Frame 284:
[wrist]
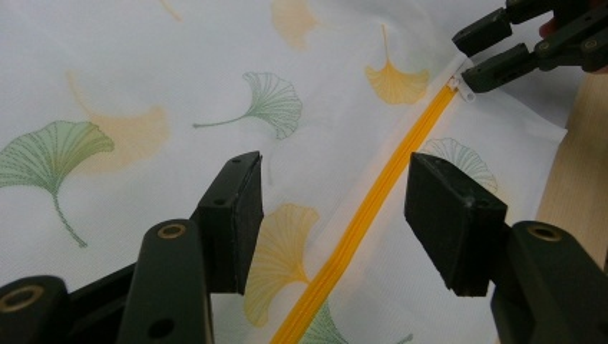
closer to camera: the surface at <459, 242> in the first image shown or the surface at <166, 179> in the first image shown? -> The surface at <459, 242> in the first image shown
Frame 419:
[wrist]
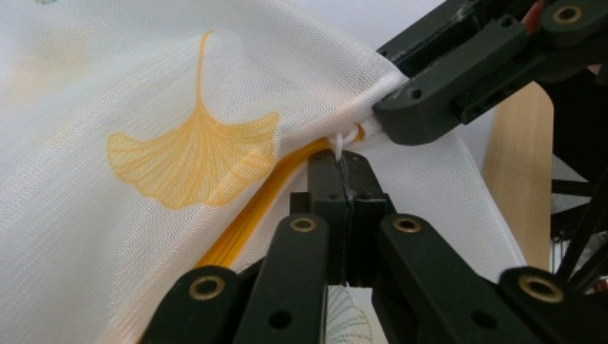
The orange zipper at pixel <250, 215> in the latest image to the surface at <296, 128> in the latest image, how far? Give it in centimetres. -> 3 cm
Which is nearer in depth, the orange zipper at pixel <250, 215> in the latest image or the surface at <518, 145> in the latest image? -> The orange zipper at pixel <250, 215> in the latest image
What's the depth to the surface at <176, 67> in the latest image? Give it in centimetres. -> 10 cm
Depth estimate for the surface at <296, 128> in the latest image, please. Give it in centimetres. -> 10 cm
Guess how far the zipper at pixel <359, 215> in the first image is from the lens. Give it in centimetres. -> 18 cm
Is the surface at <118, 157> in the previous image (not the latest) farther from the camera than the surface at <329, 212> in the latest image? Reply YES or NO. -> YES
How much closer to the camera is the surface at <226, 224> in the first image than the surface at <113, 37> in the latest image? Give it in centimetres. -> 4 cm
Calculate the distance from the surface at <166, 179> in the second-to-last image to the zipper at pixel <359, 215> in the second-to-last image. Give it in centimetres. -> 10 cm
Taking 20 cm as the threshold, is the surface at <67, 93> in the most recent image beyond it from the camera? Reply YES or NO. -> NO
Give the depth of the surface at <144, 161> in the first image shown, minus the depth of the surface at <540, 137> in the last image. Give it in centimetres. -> -12 cm
